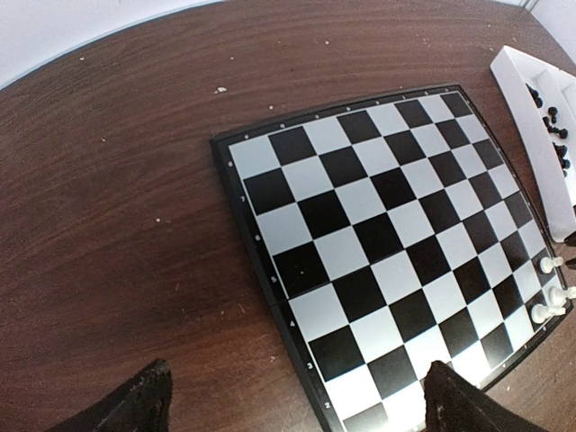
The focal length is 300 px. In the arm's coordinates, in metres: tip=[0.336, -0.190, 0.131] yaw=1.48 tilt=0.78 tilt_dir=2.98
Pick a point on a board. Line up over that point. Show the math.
Board: pixel (394, 236)
Going straight down, the gripper lands at: (286, 356)
Gap right in the picture ≈ 0.080 m
Gap up in the picture ≈ 0.087 m
Picture right, in the arm's axes = (cos(yaw), sin(yaw)) = (cos(1.48), sin(1.48)) = (0.091, 0.996)
Picture up, in the arm's axes = (-sin(yaw), cos(yaw)) = (-0.996, 0.091)
Move = gap right × picture right + gap up × picture up = 0.080 × (0.091, 0.996) + 0.087 × (-0.996, 0.091) = (-0.079, 0.088) m
New position = tip + move = (0.336, -0.190) + (-0.079, 0.088) = (0.257, -0.102) m
Distance to move = √((-0.079)² + 0.088²) = 0.118 m
Lined up to begin with (within 0.02 m)? 0.118 ≥ 0.02, so no
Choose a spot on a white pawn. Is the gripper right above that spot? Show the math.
White pawn: pixel (541, 312)
Going straight down, the gripper lands at: (286, 356)
Gap right in the picture ≈ 0.230 m
Gap up in the picture ≈ 0.016 m
Picture right, in the arm's axes = (cos(yaw), sin(yaw)) = (cos(1.48), sin(1.48)) = (0.091, 0.996)
Picture up, in the arm's axes = (-sin(yaw), cos(yaw)) = (-0.996, 0.091)
Move = gap right × picture right + gap up × picture up = 0.230 × (0.091, 0.996) + 0.016 × (-0.996, 0.091) = (0.005, 0.231) m
New position = tip + move = (0.336, -0.190) + (0.005, 0.231) = (0.341, 0.041) m
Distance to move = √(0.005² + 0.231²) = 0.231 m
Lined up (within 0.02 m)? 0.231 ≥ 0.02, so no
